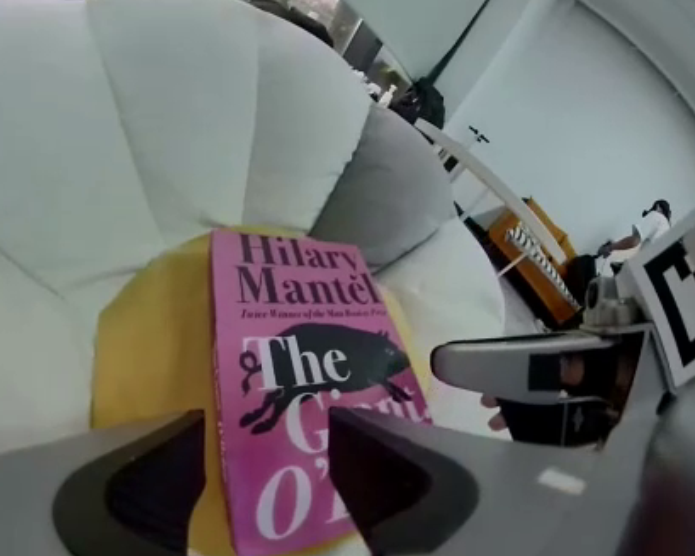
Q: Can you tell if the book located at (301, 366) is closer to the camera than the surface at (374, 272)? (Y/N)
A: Y
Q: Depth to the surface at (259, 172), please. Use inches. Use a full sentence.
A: The surface at (259, 172) lies at roughly 13.1 in from the camera.
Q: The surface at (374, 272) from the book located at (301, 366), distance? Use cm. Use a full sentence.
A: The distance of the surface at (374, 272) from the book located at (301, 366) is about 31.4 cm.
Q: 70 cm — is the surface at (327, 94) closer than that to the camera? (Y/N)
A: Y
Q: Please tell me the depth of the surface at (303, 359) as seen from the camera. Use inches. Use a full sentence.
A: The surface at (303, 359) has a depth from the camera of 6.8 in.
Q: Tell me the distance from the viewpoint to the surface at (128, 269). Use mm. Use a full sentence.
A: Measured from the camera, the surface at (128, 269) is 191 mm away.
